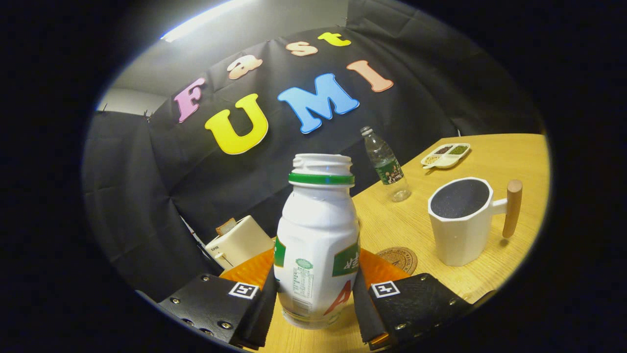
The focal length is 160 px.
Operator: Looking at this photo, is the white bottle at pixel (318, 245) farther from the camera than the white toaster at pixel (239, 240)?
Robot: no
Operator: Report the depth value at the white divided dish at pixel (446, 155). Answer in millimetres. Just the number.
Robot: 435
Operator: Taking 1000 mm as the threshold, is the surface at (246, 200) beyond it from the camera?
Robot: no
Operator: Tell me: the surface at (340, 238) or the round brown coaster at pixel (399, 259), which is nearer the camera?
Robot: surface at (340, 238)
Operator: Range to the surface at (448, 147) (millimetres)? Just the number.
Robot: 506
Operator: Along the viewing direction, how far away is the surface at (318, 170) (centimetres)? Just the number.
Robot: 8.9
